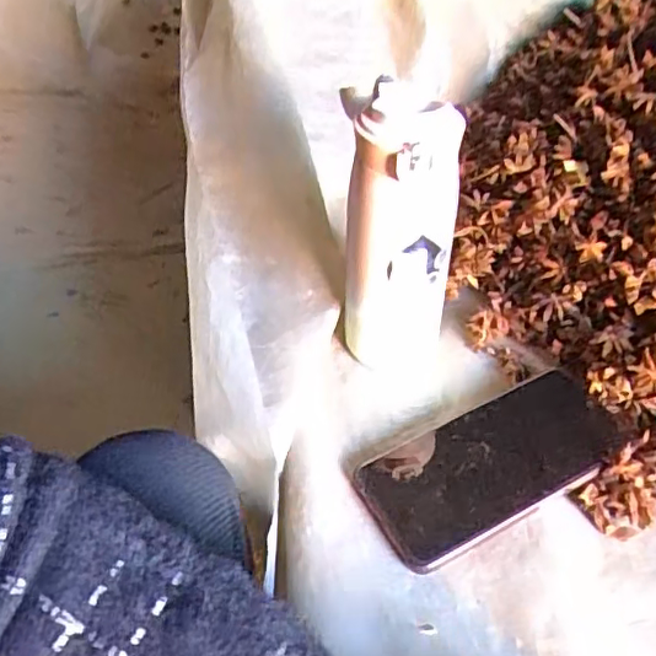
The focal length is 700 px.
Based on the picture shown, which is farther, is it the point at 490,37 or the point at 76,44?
the point at 76,44

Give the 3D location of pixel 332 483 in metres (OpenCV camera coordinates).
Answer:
(0.003, 0.095, 0.428)

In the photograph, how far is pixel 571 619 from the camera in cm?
36.7

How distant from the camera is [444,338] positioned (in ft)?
1.72

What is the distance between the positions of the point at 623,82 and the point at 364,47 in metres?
0.23

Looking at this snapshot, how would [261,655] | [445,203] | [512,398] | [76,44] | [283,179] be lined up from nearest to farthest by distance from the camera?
[261,655], [445,203], [512,398], [283,179], [76,44]

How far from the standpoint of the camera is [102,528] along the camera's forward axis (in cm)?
27.7

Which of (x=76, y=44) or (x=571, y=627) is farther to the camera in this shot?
(x=76, y=44)

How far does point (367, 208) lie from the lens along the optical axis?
0.42 metres

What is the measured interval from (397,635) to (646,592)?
0.465 feet

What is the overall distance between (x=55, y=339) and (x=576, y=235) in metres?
0.94

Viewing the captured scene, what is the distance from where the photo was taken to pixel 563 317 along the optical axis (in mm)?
504

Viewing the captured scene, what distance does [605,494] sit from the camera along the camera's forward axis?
41.6cm

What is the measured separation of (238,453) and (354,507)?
7.7cm

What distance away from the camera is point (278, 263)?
1.720ft

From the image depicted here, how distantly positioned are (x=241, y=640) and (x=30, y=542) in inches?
3.46

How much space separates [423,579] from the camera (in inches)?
15.30

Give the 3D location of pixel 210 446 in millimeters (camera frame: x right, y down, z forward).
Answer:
(-71, 71, 420)

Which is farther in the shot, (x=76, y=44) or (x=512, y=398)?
(x=76, y=44)

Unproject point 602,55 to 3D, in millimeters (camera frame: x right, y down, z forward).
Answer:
(228, -226, 581)

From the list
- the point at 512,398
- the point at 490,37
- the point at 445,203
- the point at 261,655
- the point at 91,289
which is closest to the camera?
the point at 261,655

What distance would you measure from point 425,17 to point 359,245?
0.31m

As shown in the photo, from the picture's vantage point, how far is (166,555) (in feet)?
0.93
